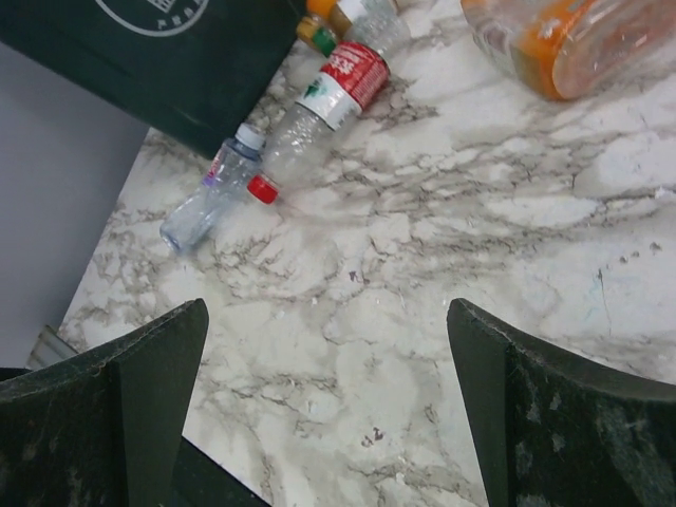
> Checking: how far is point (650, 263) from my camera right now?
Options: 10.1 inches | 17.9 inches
10.1 inches
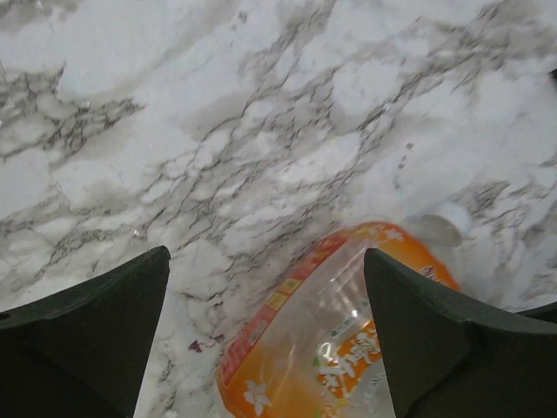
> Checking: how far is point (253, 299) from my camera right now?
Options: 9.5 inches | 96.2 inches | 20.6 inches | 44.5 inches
9.5 inches
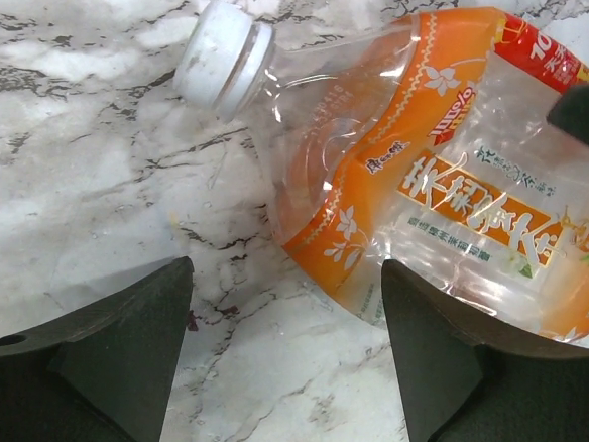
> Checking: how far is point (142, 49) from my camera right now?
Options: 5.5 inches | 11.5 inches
5.5 inches
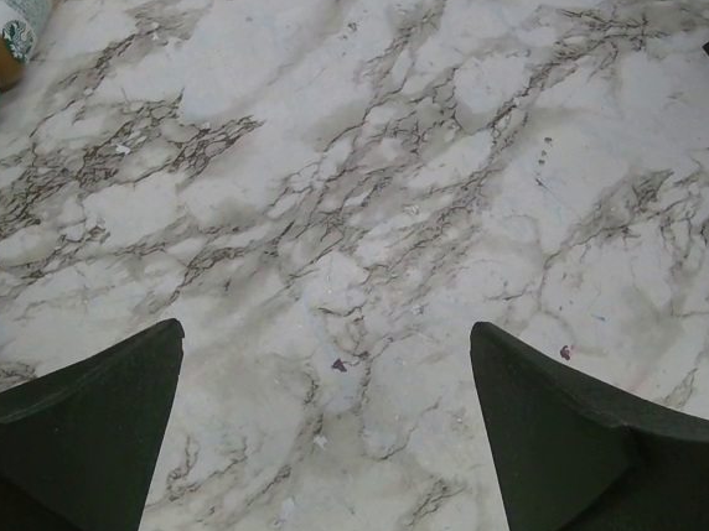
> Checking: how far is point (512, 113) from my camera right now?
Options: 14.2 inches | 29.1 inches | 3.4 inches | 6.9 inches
14.2 inches
